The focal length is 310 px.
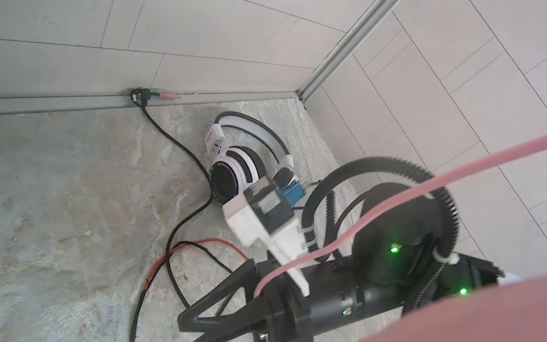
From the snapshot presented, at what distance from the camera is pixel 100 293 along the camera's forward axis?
15.17 inches

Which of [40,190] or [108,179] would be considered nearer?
[40,190]

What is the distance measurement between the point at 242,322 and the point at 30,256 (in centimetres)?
27.3

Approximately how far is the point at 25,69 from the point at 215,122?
0.835 ft

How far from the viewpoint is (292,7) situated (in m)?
0.615

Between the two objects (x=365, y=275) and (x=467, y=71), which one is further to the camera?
(x=467, y=71)

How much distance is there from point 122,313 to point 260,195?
0.264m

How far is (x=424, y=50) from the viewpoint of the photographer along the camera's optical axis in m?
0.714

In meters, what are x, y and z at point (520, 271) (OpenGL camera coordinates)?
(0.576, -0.219, -0.659)

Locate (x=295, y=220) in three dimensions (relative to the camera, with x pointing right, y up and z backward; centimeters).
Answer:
(1.9, -3.8, -24.7)

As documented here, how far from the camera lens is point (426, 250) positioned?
0.217m

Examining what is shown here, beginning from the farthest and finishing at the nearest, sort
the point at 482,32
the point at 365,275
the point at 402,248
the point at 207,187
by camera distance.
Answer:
1. the point at 482,32
2. the point at 207,187
3. the point at 365,275
4. the point at 402,248

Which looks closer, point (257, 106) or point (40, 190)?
point (40, 190)

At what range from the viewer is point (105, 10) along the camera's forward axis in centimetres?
43.7

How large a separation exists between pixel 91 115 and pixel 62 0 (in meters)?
0.147

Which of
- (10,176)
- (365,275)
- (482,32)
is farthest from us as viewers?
(482,32)

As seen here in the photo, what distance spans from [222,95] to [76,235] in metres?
0.396

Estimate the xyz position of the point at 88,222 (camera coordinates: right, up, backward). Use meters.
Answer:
(-0.226, -0.061, -0.419)

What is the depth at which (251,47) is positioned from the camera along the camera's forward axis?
65.7cm

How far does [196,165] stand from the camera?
561mm

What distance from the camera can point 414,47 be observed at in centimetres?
72.6

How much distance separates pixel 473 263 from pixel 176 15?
0.499 m

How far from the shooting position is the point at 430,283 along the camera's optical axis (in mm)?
239
